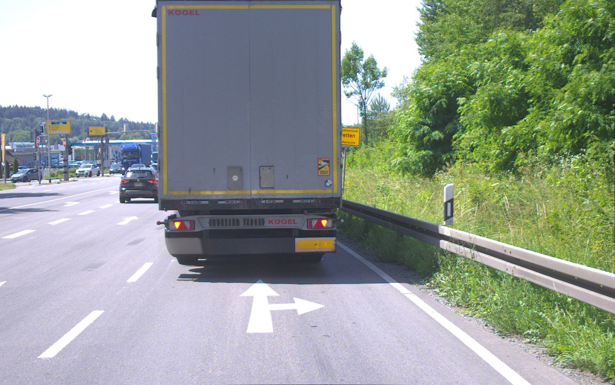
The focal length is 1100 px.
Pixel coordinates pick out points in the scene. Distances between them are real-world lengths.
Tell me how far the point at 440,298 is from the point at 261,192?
3.14 metres

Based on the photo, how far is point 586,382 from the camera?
8.01m

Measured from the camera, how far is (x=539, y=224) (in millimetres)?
20426

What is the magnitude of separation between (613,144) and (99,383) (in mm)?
15740

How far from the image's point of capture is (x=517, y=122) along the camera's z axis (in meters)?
29.4

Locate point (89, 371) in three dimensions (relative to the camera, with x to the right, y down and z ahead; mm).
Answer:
(-1646, 1384, 8382)

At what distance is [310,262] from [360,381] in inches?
396

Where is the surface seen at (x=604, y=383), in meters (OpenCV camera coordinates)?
(2.17, 1.40, 7.95)

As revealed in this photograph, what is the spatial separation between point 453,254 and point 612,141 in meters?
8.33

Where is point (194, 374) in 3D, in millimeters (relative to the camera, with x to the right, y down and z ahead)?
(-833, 1386, 8236)

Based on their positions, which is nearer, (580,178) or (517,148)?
(580,178)

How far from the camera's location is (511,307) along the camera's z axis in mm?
10229

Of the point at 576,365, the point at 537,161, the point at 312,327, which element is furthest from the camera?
the point at 537,161

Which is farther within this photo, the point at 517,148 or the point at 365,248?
the point at 517,148

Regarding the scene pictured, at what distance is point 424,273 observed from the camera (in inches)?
637

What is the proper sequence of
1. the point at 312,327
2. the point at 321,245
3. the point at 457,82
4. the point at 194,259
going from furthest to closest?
the point at 457,82
the point at 194,259
the point at 321,245
the point at 312,327

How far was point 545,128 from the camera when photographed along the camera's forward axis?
82.1ft

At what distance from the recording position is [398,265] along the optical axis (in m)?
17.6

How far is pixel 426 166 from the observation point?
37.1 m

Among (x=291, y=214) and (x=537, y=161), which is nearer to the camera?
(x=291, y=214)

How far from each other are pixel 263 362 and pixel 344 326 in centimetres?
200

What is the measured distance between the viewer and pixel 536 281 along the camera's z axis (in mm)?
10368

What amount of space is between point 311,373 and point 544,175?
725 inches
